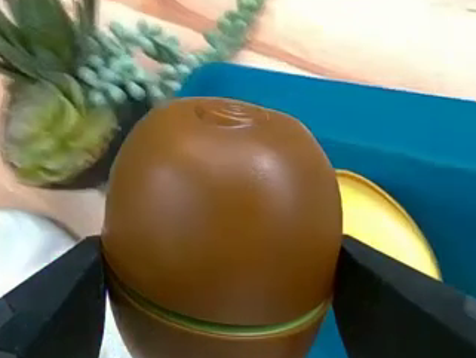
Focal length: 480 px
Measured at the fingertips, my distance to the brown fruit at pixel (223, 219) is 28 millimeters.
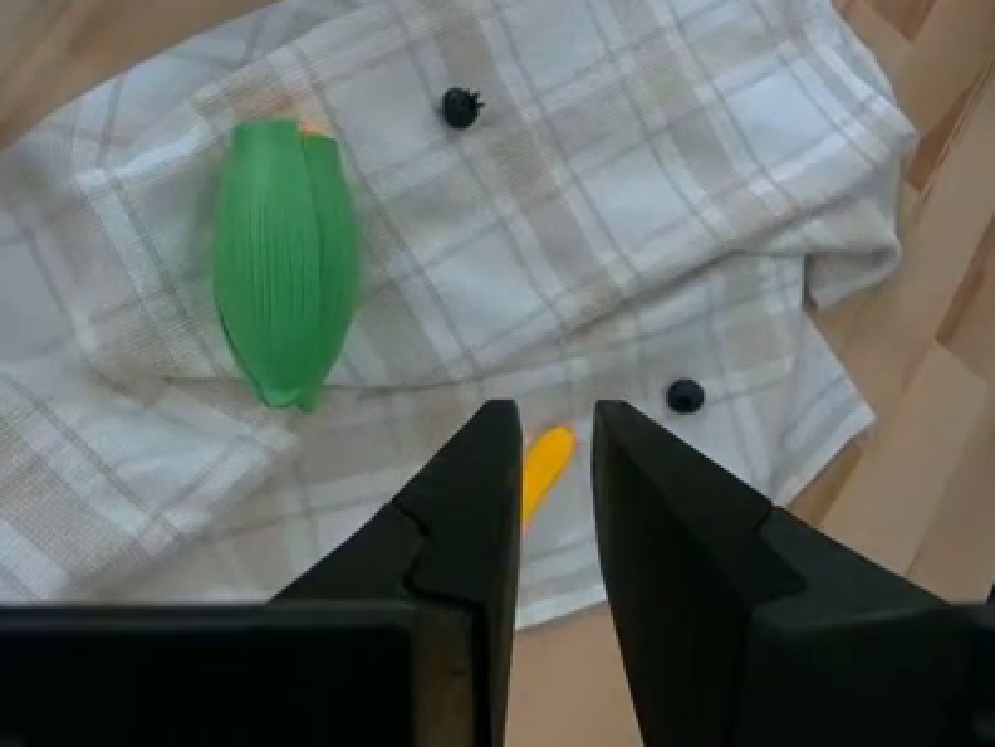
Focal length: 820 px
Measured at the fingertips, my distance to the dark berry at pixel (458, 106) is 210 millimeters.
